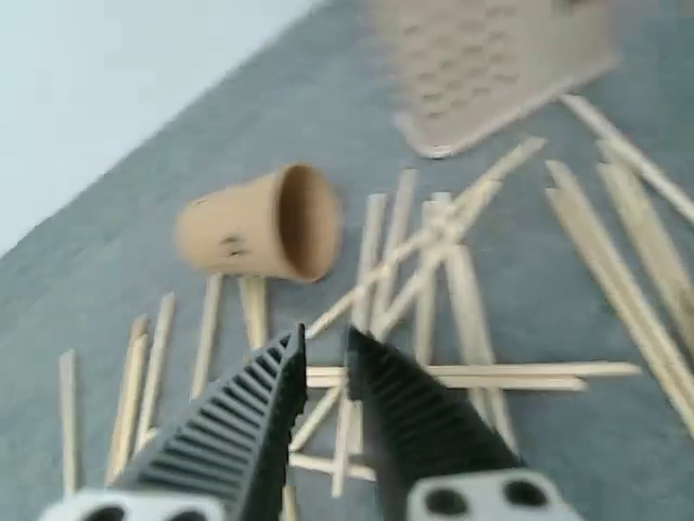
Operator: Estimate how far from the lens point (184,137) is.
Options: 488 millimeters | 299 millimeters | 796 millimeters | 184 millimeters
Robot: 488 millimeters
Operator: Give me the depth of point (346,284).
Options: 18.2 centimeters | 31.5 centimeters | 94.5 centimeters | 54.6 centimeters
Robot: 31.5 centimeters
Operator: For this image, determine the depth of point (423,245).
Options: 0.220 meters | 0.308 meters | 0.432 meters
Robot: 0.308 meters
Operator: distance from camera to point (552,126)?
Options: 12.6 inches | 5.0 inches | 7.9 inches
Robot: 12.6 inches
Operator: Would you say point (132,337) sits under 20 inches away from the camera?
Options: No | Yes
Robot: Yes
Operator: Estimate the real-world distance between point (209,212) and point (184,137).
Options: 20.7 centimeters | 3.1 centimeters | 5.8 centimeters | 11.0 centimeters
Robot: 20.7 centimeters
